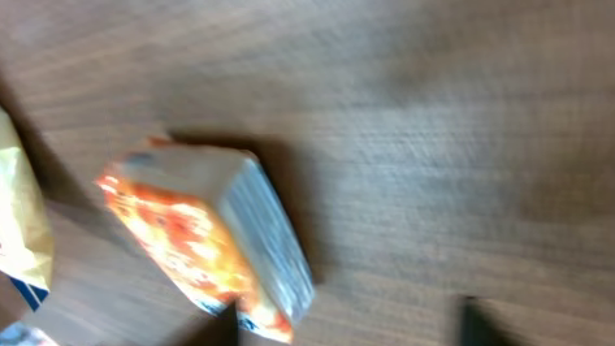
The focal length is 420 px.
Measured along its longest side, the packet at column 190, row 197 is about 3 inches.
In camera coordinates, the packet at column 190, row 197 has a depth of 4 inches.
